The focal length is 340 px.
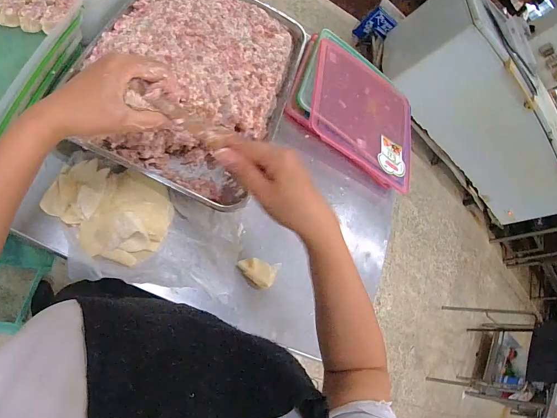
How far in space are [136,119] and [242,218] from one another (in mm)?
334

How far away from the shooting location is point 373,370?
37.5 cm

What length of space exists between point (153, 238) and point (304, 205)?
26.6 cm

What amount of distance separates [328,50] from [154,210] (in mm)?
553

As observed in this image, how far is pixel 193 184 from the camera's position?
51.6 cm

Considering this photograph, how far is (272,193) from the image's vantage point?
32.6 centimetres

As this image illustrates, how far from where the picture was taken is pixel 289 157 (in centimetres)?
32.5

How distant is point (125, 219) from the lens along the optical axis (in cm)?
44.1

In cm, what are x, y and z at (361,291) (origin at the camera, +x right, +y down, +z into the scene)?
(9.4, 8.7, 36.1)

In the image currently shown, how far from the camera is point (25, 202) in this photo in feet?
1.329

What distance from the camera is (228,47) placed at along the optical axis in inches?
22.34

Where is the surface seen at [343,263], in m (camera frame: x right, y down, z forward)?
(0.068, 0.054, 0.347)

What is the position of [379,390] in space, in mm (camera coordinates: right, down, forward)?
(132, 202, 349)

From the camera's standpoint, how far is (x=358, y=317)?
35.8 cm

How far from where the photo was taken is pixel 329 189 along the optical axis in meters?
0.678
